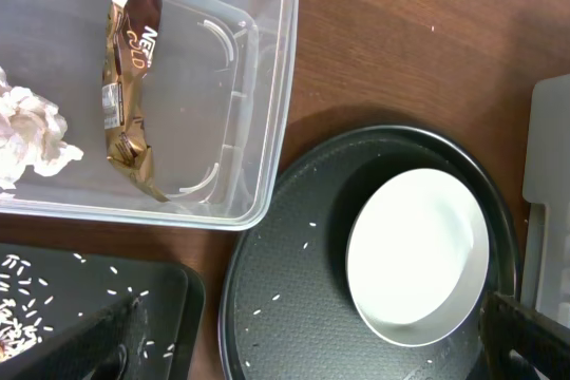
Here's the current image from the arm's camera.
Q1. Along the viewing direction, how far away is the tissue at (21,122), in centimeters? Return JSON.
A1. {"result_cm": 20.8}

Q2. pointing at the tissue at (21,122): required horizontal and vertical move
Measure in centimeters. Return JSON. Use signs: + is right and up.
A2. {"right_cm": -18.0, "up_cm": 1.8}

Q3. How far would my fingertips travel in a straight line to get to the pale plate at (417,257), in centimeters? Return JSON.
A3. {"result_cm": 30.9}

